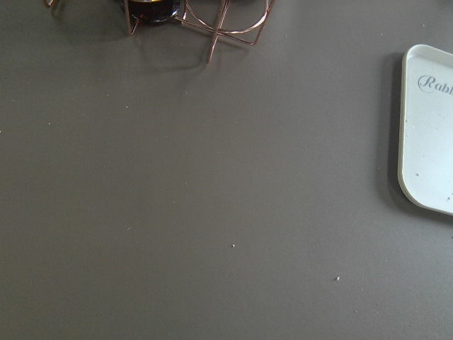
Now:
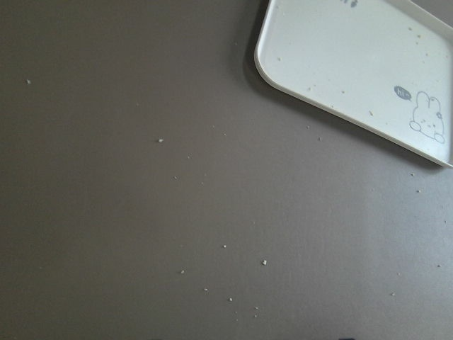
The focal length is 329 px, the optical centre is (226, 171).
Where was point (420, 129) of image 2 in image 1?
out of view
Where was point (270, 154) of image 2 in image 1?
[424, 269]
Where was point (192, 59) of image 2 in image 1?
[346, 193]
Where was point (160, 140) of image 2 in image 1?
[335, 276]
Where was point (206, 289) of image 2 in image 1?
out of view
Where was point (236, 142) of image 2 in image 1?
[394, 265]
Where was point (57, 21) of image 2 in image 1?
[242, 185]
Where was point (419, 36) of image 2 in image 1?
out of view
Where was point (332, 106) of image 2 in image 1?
out of view
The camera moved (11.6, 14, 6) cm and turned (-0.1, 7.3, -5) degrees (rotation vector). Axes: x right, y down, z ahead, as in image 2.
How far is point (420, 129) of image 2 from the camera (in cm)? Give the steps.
Same point in image 1: out of view, so can't triangulate
Depth by eye: about 40.6 cm
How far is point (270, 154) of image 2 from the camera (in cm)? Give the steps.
Same point in image 1: (424, 269)
Lens distortion: small
Corrected for the turn = (424, 269) rotated by (0.1, -7.3, 5) degrees = (362, 276)
Shift in y = 276 - 154 = 122 px
Pixels from centre = 276 - 171 = 105 px
Depth = (focal length * move down - pixels from centre * move ahead) / shift = (329 * 14 - 105 * 6) / 122 = (4606 - 630) / 122 = 3976 / 122 = 32.6 cm
